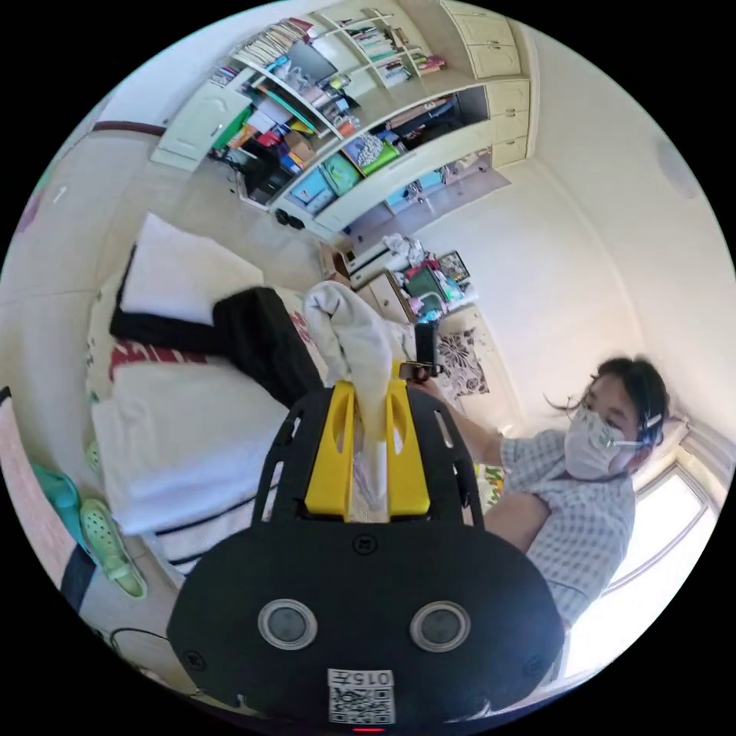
How far back from the lens is the point at (399, 221)? (Unit: m) Tell me briefly. Answer: 2.09 m.
How far back from the lens is the point at (428, 208)? (Unit: m) Tell me briefly. Answer: 1.94 m.
How far back from the lens is the point at (554, 314)? (Unit: m) Tell me briefly. Answer: 1.65 m.
How far back from the lens is the point at (537, 361)? (Unit: m) Tell me briefly. Answer: 1.81 m.
How far back from the lens is the point at (448, 385)? (Unit: m) Tell me briefly. Answer: 1.70 m.
